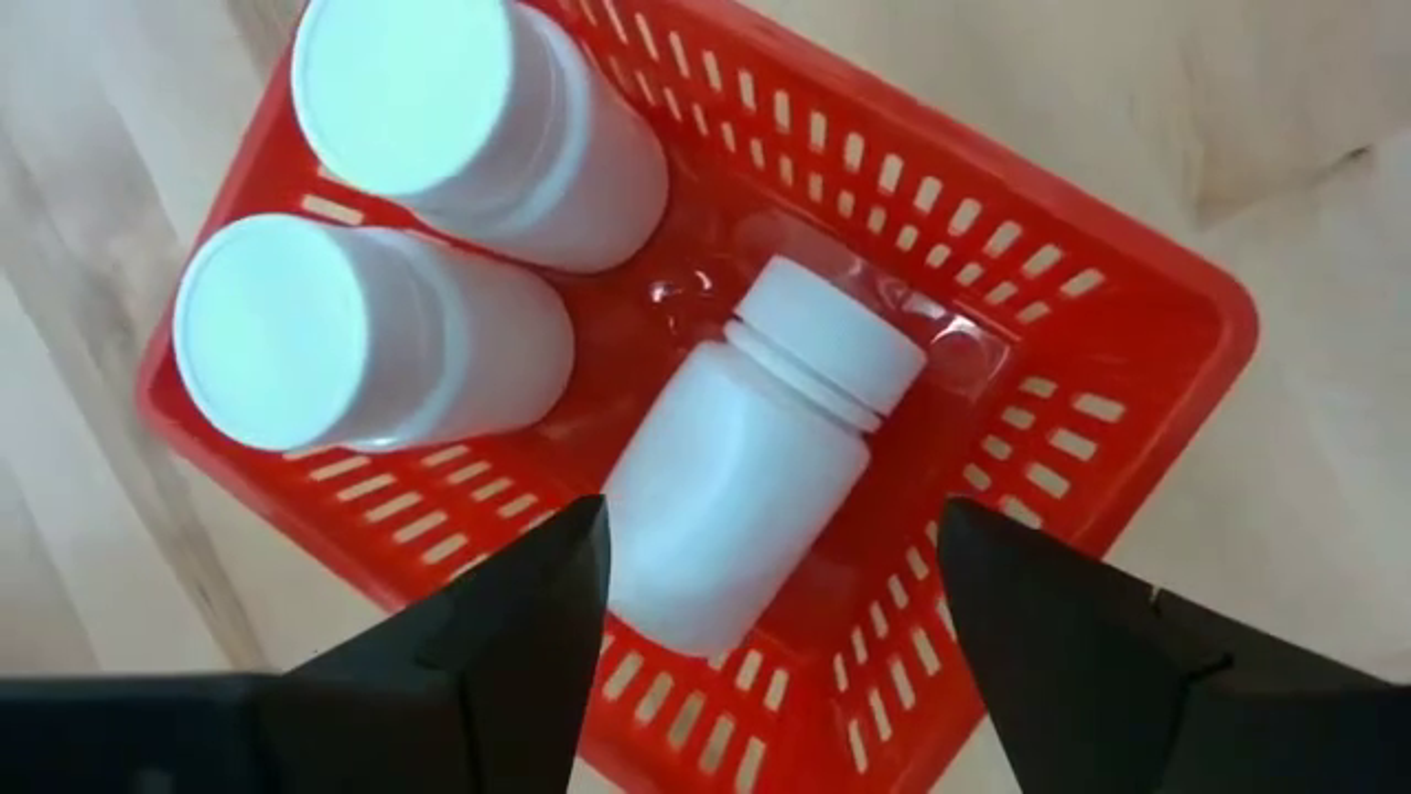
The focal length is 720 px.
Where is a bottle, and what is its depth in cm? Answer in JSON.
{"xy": [746, 455], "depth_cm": 12.5}
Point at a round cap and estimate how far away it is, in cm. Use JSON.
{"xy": [825, 329], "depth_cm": 12.5}
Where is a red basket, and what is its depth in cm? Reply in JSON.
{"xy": [834, 709], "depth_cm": 14.8}
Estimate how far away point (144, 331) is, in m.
0.20
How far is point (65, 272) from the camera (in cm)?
20.5
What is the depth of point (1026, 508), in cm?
12.2
